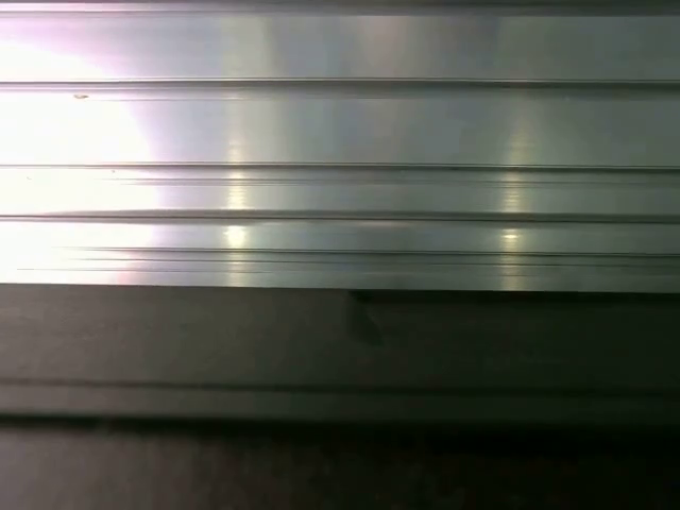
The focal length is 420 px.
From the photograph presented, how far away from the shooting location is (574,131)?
0.211 meters

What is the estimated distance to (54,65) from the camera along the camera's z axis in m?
0.206

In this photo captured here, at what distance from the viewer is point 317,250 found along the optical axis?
0.247m

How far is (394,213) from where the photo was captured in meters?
0.235

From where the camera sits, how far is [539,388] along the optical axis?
0.573ft

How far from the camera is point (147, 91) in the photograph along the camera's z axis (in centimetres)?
21.0

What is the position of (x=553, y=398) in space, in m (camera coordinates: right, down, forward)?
(0.088, 0.056, 0.171)

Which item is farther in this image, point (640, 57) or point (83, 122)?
point (83, 122)

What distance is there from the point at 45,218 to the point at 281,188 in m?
0.142

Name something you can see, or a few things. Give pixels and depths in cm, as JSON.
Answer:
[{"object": "ribbed metal table", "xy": [340, 129], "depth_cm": 21.6}]

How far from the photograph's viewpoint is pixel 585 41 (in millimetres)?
193

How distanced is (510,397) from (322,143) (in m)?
0.149

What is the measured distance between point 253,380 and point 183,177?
0.118m

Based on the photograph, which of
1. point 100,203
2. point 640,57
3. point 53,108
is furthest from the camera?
point 100,203

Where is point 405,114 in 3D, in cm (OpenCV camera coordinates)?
(3.4, -7.5, 21.1)

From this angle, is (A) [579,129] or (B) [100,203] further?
(B) [100,203]

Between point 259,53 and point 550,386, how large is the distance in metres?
0.199

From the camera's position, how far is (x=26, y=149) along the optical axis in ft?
0.740
